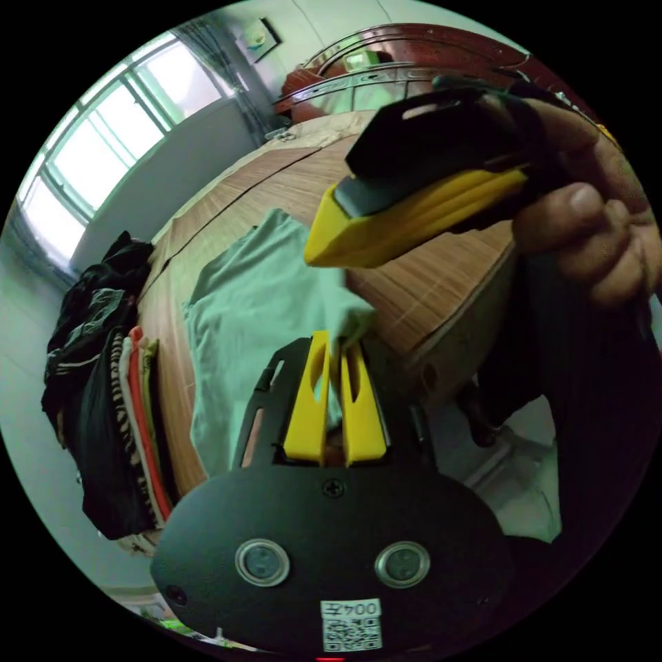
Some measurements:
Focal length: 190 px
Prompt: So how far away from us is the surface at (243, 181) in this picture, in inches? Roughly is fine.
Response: 31 inches.

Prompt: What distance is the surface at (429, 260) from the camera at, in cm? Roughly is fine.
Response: It's about 27 centimetres away.

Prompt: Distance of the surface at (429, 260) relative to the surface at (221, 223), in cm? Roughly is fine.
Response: 74 centimetres

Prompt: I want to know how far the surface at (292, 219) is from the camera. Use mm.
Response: It's roughly 396 millimetres from the lens.

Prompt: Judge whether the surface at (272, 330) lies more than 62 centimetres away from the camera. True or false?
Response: False.

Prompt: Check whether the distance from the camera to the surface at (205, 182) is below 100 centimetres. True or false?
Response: False.

